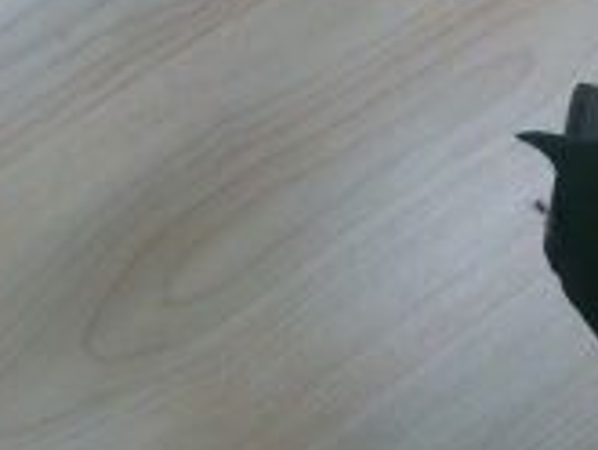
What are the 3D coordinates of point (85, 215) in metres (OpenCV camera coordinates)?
(-0.050, -0.002, 0.179)

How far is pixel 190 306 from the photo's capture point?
0.183 metres

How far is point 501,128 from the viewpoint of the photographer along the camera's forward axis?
19.3 centimetres

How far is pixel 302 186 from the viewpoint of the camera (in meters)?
0.186

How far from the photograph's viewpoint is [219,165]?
0.601 ft

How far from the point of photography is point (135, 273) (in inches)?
7.13

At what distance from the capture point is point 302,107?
0.609 feet

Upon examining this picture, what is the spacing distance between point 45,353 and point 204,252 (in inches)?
1.71

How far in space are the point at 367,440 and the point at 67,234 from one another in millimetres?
84

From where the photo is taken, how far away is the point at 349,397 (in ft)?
0.620

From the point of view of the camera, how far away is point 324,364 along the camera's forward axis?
0.188m

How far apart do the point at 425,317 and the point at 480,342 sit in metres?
0.014

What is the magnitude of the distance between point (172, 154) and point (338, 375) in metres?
0.064

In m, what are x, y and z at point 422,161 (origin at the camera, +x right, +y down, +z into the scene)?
(0.029, -0.015, 0.190)

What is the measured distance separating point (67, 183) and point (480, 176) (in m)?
0.097

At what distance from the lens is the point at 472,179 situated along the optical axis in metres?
0.192

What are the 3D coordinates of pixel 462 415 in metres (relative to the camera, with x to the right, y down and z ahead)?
(0.037, 0.044, 0.193)

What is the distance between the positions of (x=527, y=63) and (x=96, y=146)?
0.344ft
